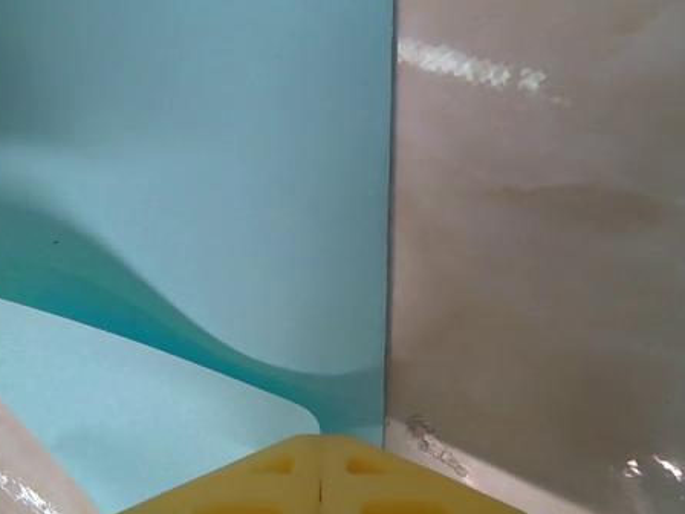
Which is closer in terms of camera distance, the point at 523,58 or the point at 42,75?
the point at 523,58

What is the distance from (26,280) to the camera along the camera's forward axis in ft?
0.440

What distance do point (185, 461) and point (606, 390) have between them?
84 mm

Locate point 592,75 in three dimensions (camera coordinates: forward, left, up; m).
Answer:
(0.079, -0.033, 0.024)

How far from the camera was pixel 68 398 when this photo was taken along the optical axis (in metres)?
0.139

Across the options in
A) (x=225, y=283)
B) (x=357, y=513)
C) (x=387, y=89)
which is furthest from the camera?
(x=225, y=283)

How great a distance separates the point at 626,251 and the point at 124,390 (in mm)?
102

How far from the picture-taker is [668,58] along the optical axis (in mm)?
75

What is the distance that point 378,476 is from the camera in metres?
0.077

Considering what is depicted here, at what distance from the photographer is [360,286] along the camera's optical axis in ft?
0.331

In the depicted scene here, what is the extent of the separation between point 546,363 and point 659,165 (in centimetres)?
3.3

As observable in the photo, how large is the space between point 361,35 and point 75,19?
0.057m

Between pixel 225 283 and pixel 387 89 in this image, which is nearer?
pixel 387 89

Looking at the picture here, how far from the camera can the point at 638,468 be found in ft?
0.298

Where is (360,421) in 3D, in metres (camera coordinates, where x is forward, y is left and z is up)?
(0.108, -0.003, -0.029)

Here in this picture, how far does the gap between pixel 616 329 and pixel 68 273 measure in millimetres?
106

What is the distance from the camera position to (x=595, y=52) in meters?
0.078

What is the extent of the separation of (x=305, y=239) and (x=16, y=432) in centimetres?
10.5

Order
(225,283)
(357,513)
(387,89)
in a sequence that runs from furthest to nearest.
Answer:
(225,283), (387,89), (357,513)

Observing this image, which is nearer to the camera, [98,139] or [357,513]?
[357,513]

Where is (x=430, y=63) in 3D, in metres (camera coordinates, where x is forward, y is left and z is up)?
(0.087, -0.013, 0.028)

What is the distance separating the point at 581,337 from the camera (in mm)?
89

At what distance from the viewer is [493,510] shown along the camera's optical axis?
0.225 feet
